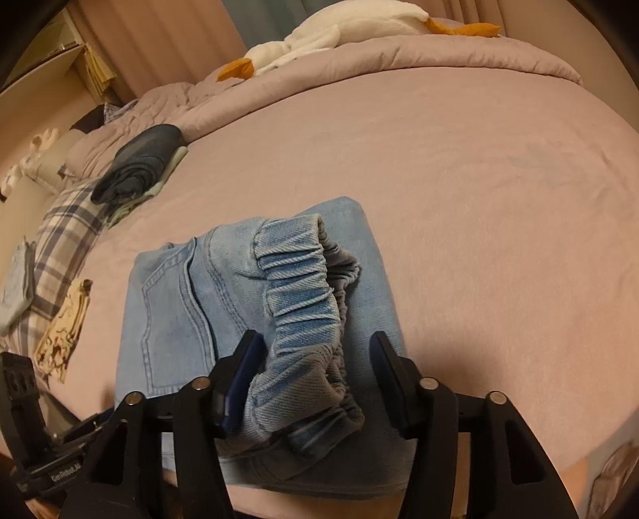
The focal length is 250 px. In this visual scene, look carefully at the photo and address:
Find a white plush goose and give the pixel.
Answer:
(340, 31)

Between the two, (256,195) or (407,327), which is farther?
(256,195)

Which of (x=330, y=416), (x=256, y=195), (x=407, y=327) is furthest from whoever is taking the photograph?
(x=256, y=195)

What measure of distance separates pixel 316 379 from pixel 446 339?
80 millimetres

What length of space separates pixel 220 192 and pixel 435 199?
261 millimetres

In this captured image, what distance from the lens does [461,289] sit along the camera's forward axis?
0.129 metres

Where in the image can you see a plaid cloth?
(64, 239)

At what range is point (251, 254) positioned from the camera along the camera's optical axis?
0.106m

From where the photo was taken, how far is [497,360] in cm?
10.0

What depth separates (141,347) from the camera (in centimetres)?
16.1

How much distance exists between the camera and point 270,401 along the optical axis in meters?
0.075

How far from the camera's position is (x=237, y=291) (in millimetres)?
115

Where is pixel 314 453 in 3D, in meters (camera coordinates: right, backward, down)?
(-0.002, -0.085, 0.076)

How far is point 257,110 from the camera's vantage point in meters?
0.495

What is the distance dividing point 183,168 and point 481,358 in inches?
22.87

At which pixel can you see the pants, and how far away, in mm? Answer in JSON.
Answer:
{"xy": [224, 303], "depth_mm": 122}

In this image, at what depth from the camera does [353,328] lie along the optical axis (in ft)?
0.433

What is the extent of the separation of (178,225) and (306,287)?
0.282m

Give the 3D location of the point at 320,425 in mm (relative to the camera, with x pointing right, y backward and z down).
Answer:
(1, -86, 61)

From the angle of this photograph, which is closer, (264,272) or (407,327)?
(264,272)
